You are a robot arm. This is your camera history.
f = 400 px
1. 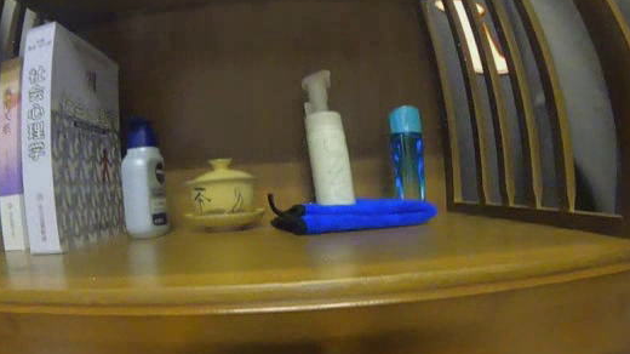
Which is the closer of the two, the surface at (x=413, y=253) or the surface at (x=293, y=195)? The surface at (x=413, y=253)
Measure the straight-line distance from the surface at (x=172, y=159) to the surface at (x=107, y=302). Approx. 37.3cm
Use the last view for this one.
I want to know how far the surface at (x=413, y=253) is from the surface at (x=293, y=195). Approx. 30.1cm
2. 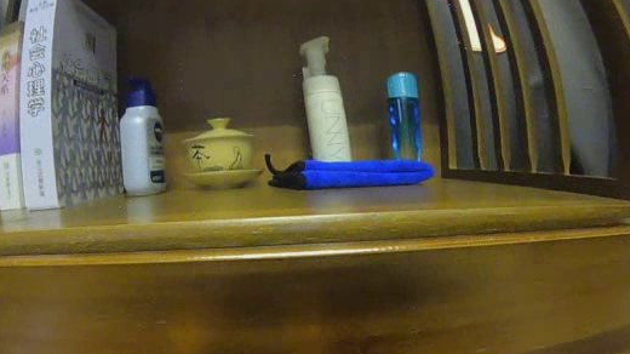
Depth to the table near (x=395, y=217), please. Approx. 17.8cm
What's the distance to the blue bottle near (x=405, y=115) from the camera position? Approx. 44.4cm
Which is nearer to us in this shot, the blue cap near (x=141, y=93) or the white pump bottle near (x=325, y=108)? The blue cap
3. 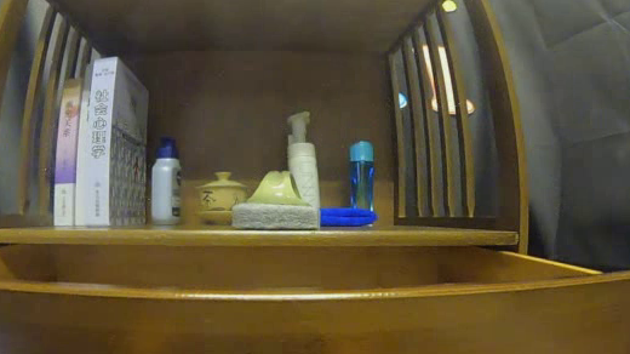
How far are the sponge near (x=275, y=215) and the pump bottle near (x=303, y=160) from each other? Approx. 29.0cm
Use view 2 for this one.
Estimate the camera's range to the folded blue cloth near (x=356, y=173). Approx. 35.5cm
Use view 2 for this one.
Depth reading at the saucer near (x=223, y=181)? Approx. 38.9cm
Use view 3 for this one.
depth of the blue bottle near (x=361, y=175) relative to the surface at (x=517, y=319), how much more Approx. 45.6cm
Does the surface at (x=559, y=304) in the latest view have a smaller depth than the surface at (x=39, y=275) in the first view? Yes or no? Yes
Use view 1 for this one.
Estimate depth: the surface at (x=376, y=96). Approx. 54.2cm
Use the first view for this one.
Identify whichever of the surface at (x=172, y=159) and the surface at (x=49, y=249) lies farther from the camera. The surface at (x=172, y=159)
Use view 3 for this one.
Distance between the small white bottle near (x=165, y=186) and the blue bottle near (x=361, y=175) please Approx. 28.8cm
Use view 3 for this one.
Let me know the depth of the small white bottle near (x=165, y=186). Approx. 50.6cm
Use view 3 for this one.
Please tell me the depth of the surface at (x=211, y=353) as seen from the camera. Approx. 12.5cm
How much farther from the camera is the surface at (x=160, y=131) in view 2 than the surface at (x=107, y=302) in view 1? 23.8cm
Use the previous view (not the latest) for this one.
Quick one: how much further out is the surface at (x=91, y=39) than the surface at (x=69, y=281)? Approx. 23.0cm
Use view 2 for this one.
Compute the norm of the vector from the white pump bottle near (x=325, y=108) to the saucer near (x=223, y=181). Approx. 14.8cm
